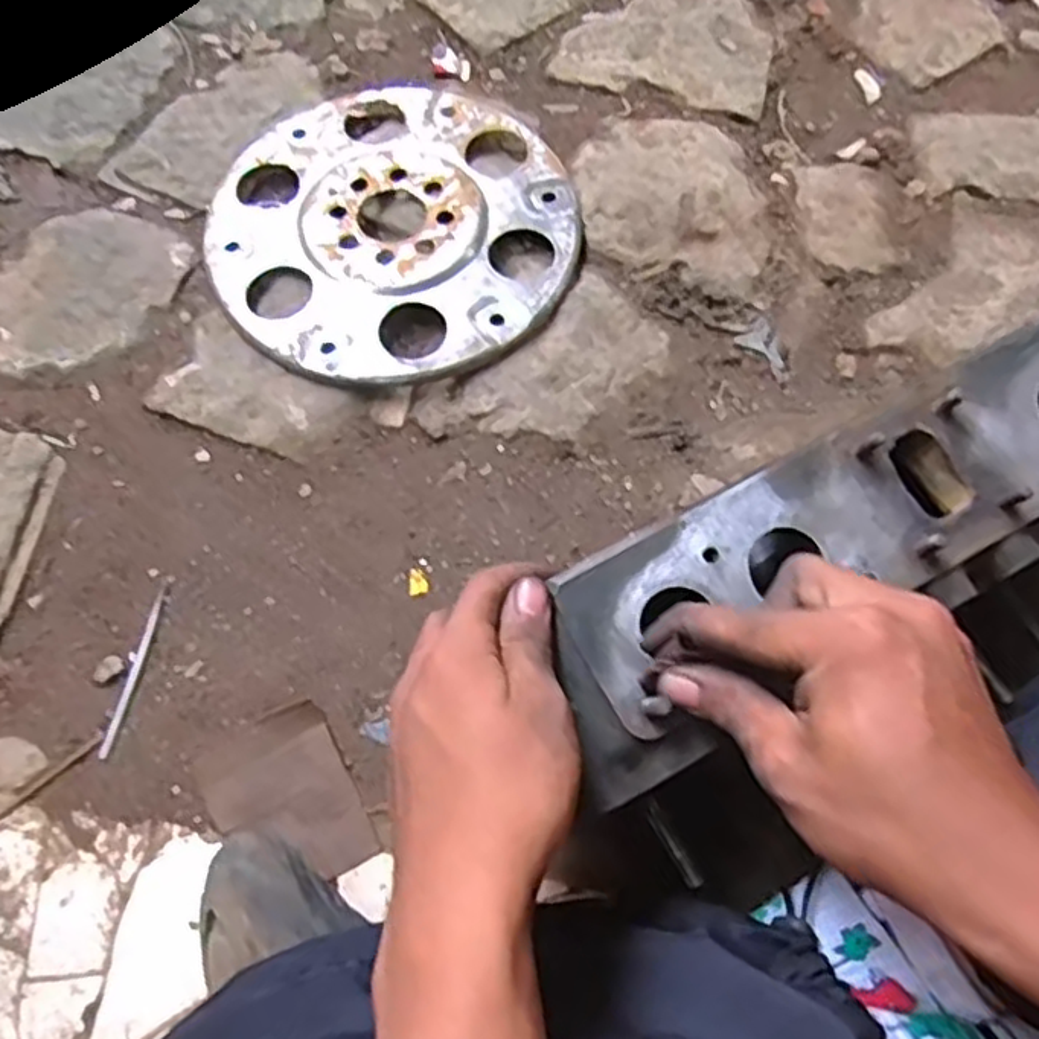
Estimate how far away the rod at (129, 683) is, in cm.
54.9
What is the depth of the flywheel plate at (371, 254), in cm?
65.9
